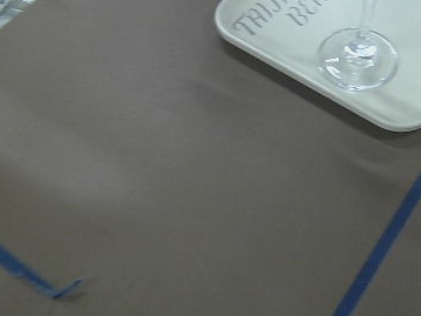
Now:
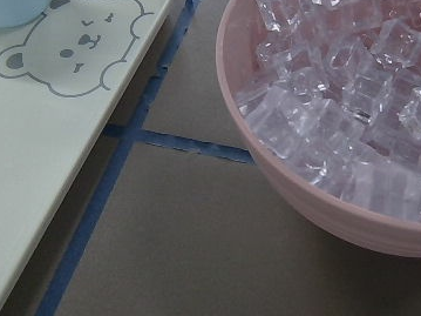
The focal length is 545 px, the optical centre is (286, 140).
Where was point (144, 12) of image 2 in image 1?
out of view
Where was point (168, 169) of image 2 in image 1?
out of view
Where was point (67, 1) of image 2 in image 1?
out of view
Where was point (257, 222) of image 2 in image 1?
out of view
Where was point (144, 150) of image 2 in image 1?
out of view
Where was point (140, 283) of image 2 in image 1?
out of view
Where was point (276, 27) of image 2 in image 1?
out of view
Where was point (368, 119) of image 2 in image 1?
out of view
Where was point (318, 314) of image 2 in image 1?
out of view
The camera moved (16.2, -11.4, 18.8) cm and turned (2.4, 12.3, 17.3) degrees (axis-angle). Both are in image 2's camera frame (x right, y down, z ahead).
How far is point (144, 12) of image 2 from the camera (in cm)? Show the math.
Same point in image 1: out of view, so can't triangulate
Depth by eye ~ 41.4 cm
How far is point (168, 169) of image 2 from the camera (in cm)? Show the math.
Same point in image 1: out of view, so can't triangulate
Depth by eye ~ 33.5 cm
